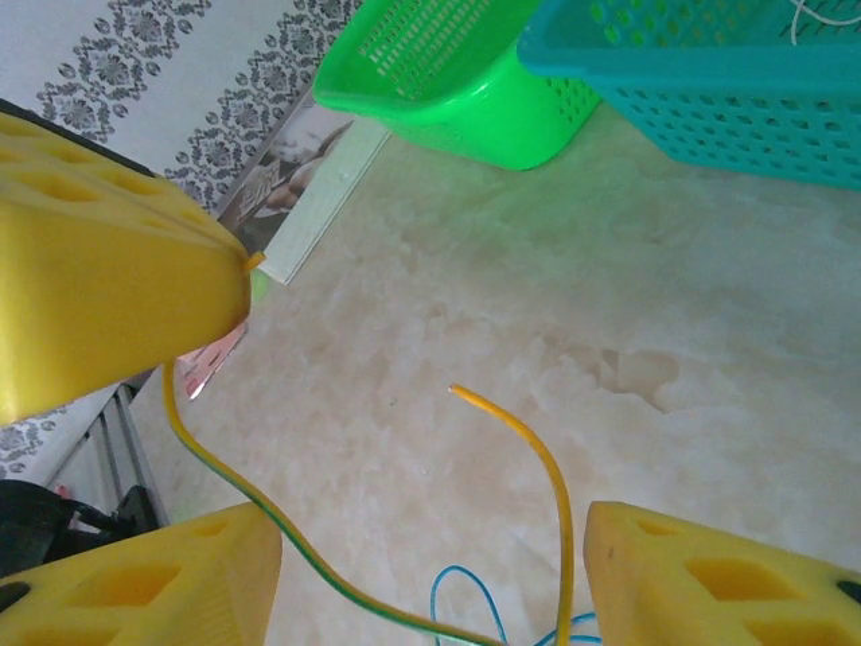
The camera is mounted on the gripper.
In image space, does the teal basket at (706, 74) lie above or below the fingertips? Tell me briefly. In the camera image, the teal basket at (706, 74) is above the fingertips.
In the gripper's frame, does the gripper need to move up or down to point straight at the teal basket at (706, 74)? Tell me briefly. Move the gripper up.
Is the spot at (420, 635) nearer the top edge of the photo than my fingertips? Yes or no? No.
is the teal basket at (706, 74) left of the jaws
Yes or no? No.
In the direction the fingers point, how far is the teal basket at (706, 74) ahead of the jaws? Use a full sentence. Ignoring sideways offset, the teal basket at (706, 74) is ahead of the fingertips along the tool axis by 120mm.
